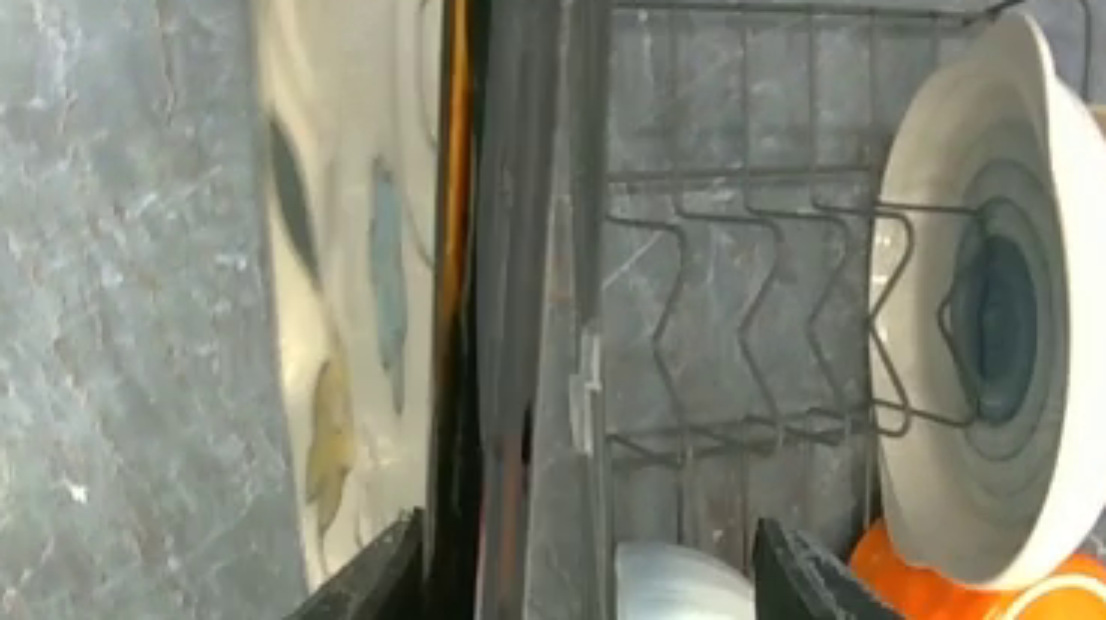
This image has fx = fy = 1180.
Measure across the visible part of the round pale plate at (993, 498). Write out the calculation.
Real size ≈ 17.9 cm
Opposite edges: (1007, 16), (1007, 588)
Size in pixels = 588 − 16 = 572 px
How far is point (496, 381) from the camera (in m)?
0.111
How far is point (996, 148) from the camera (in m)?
0.406
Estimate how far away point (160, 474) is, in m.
0.409
